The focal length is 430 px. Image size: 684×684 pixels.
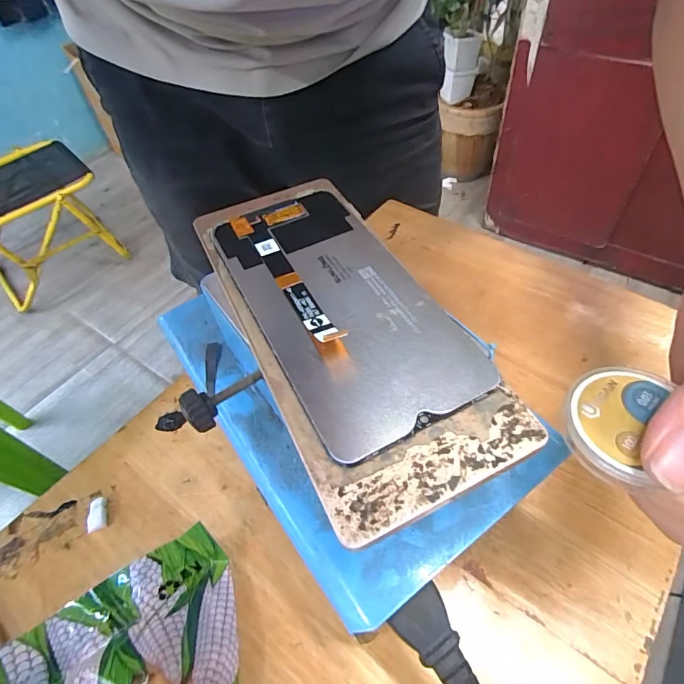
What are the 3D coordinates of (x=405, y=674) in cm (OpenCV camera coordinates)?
(3.3, 17.0, 20.8)

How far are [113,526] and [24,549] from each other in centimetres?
5.1

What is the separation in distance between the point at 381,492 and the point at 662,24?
0.351 metres

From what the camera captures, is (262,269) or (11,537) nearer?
(262,269)

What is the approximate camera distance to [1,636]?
0.761ft

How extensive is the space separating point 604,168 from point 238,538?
1409 mm

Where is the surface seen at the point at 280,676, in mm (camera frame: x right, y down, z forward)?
(-31, 172, 212)

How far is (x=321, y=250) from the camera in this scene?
207 mm

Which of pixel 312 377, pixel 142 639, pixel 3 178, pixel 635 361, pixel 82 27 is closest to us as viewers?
pixel 312 377

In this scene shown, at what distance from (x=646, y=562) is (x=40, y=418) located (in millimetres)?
1343

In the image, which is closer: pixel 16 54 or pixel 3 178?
pixel 3 178

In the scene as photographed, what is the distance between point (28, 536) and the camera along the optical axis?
0.267 m

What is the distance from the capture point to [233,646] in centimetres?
20.8

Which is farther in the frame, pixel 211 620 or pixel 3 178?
pixel 3 178

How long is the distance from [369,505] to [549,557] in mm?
171

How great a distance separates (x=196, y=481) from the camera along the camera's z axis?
0.282 metres

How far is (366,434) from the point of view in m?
0.146

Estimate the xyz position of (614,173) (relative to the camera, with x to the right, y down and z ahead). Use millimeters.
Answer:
(782, -479, 1208)

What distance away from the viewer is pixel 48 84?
180.9cm

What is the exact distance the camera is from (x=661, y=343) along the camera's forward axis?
0.318m

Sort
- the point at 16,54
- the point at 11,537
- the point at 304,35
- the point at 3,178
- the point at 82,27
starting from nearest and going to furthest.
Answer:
the point at 11,537 → the point at 304,35 → the point at 82,27 → the point at 3,178 → the point at 16,54

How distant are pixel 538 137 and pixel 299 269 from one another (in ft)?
4.485

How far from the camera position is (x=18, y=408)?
1.188 meters
